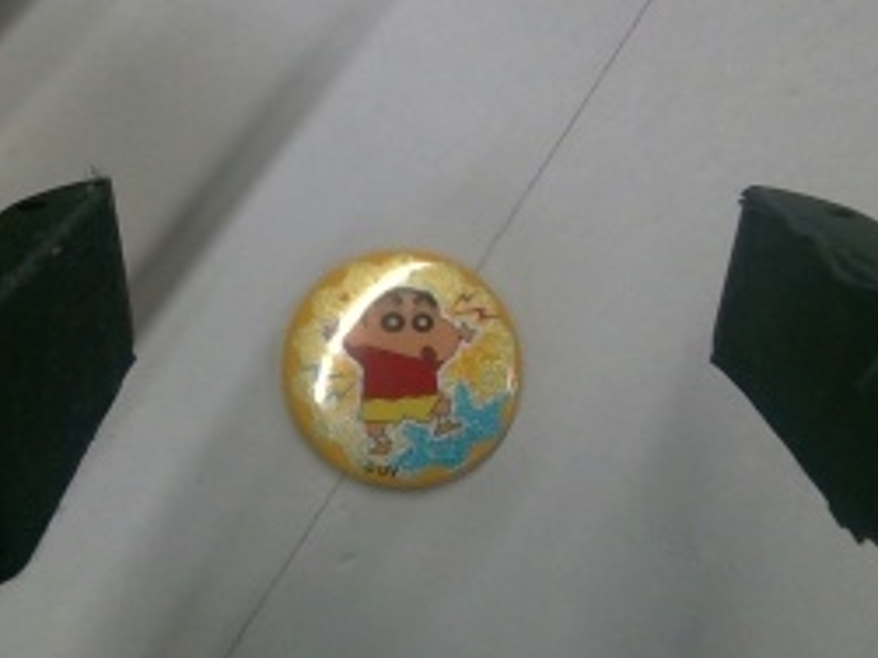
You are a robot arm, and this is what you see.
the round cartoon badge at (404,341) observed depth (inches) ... 5.5
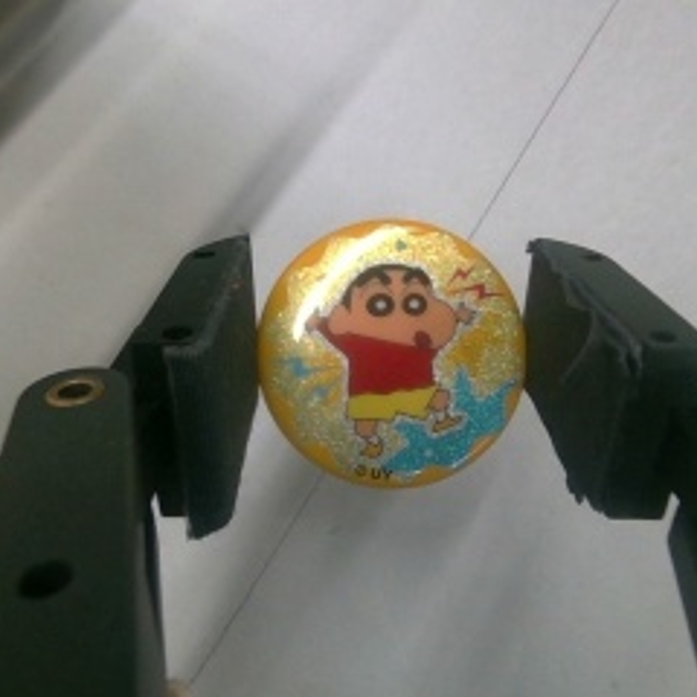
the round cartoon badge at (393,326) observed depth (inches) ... 3.6
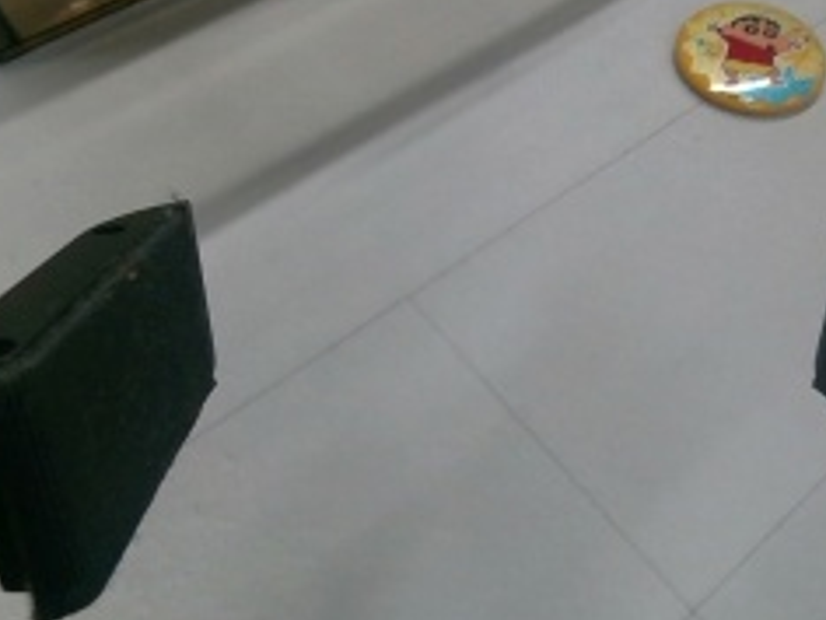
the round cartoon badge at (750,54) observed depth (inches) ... 8.7
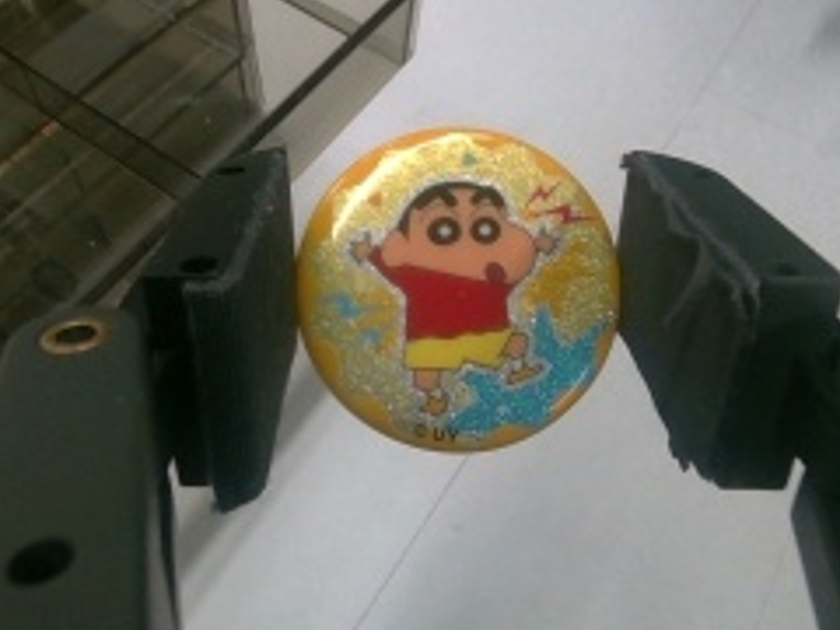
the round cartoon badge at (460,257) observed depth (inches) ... 3.6
